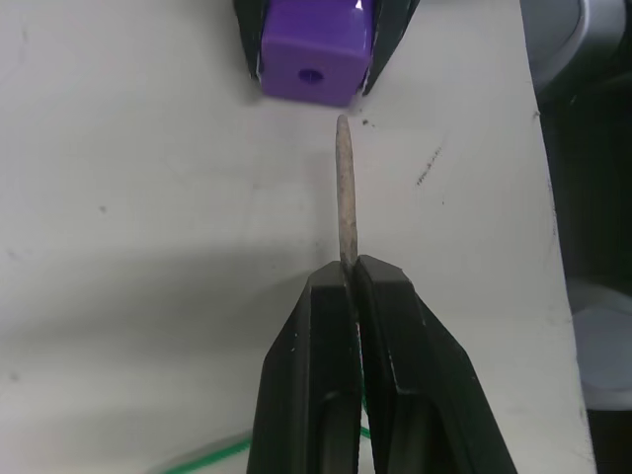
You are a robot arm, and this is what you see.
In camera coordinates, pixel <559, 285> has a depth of 0.128 metres.
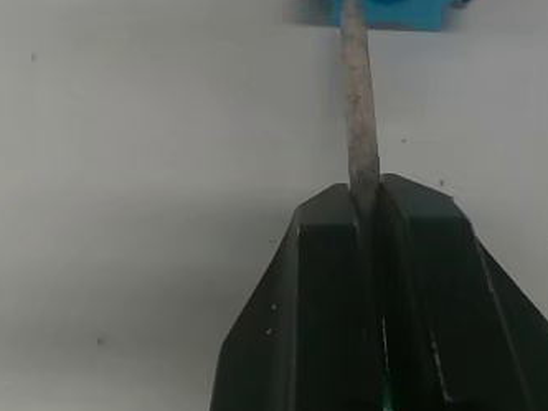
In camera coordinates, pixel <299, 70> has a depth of 0.133 metres.
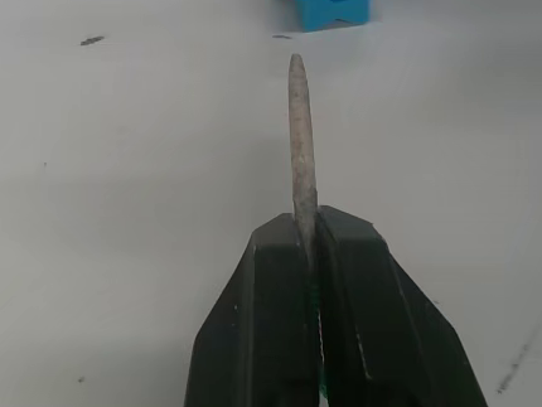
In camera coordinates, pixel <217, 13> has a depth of 0.169 metres.
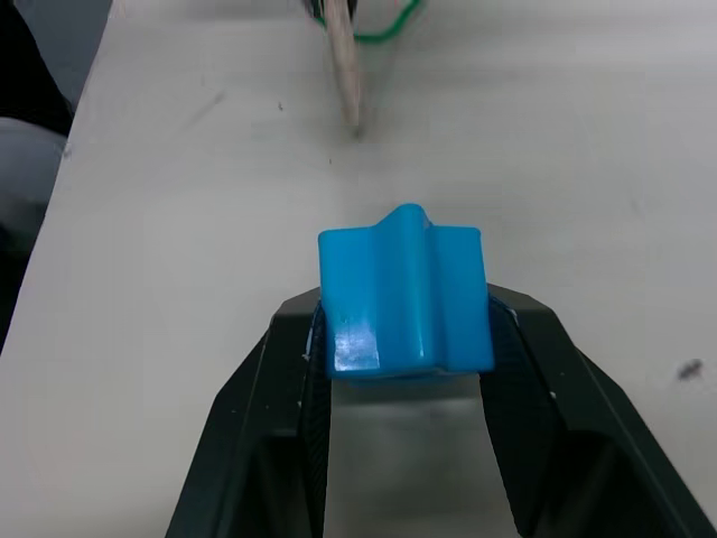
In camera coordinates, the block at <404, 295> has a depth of 0.074 metres.
